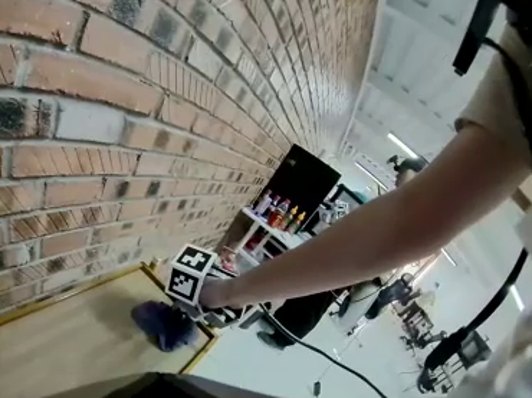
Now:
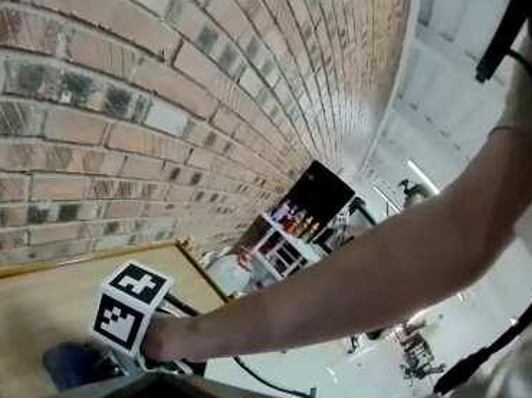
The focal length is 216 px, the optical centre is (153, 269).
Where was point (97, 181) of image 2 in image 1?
[15, 221]
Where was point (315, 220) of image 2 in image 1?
[301, 209]
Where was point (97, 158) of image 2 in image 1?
[3, 195]
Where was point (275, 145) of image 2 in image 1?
[247, 134]
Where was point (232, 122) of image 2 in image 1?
[187, 114]
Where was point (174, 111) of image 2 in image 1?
[99, 111]
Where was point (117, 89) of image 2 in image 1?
[1, 101]
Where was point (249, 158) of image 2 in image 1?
[218, 154]
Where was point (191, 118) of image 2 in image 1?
[128, 116]
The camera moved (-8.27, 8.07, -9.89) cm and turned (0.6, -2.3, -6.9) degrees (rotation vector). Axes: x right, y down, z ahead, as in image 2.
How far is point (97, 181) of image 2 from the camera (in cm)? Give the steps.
In image 1: (15, 221)
Lens distortion: too large to triangulate
Depth by eye ≈ 41.8 cm
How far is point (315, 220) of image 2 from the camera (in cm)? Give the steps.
In image 1: (301, 209)
Lens distortion: too large to triangulate
Depth by eye ≈ 118.2 cm
